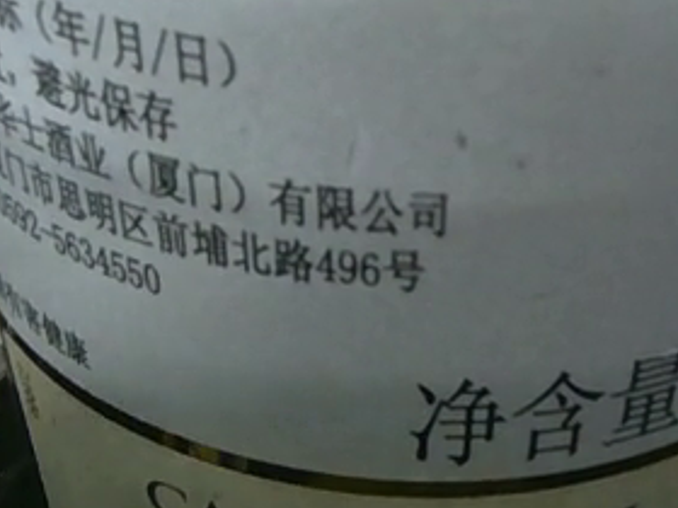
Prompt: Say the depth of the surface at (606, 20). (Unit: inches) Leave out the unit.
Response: 1.8

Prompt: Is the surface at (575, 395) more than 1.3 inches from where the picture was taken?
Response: yes

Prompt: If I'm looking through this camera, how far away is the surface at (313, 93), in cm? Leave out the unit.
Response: 4.9

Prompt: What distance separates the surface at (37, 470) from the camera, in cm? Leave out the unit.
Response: 10.3

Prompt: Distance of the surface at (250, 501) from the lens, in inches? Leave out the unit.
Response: 2.7

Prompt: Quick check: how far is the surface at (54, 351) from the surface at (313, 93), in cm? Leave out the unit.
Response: 2.9

